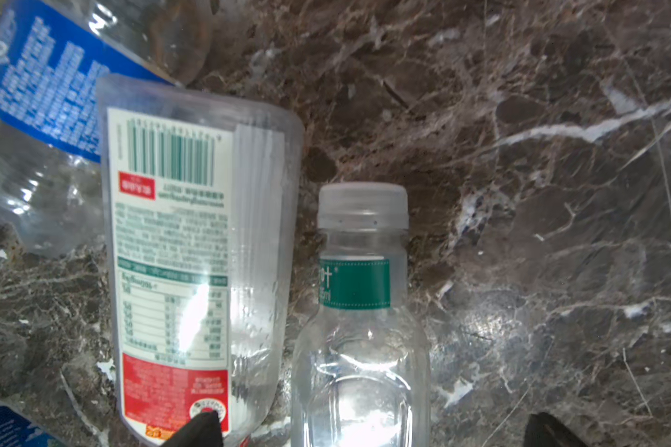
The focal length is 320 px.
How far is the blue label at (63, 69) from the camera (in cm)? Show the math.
Actual size ≈ 4.1 cm
Edge pixels: (23, 131), (89, 31)
Size in pixels = √((89 − 23)² + (131 − 31)²) = 120 px
Distance from the camera = focal length × actual size / size in pixels = 320 × 4.1 / 120 = 10.9 cm
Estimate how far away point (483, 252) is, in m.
0.161
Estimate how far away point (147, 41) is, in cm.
12.1
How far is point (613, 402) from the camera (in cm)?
16.6
